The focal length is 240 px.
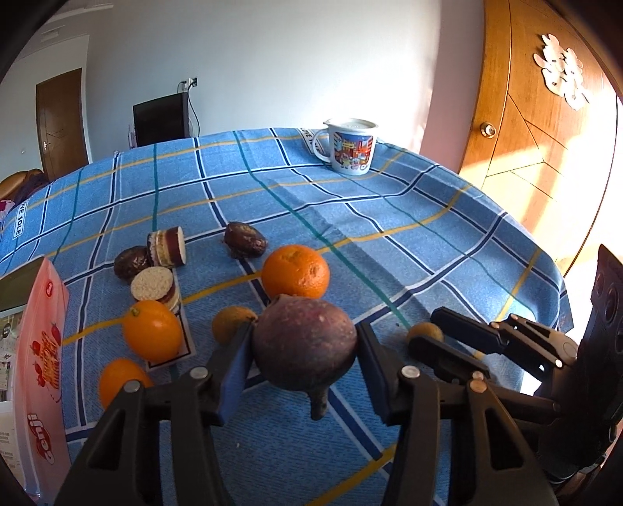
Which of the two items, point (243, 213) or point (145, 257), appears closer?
point (145, 257)

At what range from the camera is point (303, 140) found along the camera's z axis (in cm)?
44.2

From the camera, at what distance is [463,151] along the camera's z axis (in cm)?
74.7

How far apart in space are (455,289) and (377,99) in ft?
3.443

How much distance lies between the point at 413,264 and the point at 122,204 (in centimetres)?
39.1

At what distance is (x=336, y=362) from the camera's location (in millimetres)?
92

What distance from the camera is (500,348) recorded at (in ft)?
0.358

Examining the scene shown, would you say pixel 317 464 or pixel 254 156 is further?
pixel 254 156

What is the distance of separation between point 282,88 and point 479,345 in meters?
1.361

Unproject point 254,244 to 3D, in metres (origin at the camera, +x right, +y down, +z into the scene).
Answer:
(-0.040, -0.017, 0.187)

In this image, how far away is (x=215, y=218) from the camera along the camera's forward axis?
254mm

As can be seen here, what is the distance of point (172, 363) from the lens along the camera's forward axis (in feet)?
0.401

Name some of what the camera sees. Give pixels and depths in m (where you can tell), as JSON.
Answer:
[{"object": "orange mandarin", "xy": [295, 271], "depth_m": 0.151}, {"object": "printed mug", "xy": [351, 146], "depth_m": 0.371}, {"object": "pink tin box", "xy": [37, 350]}, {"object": "dark purple passion fruit", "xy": [305, 343], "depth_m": 0.090}]

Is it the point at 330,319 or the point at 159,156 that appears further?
the point at 159,156

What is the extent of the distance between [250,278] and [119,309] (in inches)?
4.46

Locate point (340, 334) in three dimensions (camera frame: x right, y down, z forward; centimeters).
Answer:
(1.5, 2.9, 9.6)

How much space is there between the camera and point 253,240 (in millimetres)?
187

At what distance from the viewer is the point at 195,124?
52.71 inches
